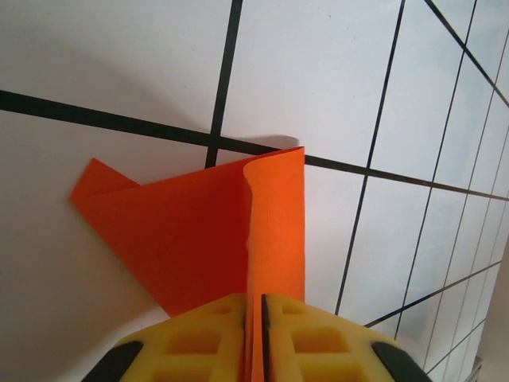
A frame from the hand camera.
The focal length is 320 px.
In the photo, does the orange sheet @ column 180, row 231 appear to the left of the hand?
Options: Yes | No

Yes

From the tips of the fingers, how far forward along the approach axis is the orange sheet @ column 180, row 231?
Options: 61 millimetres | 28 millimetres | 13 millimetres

13 millimetres

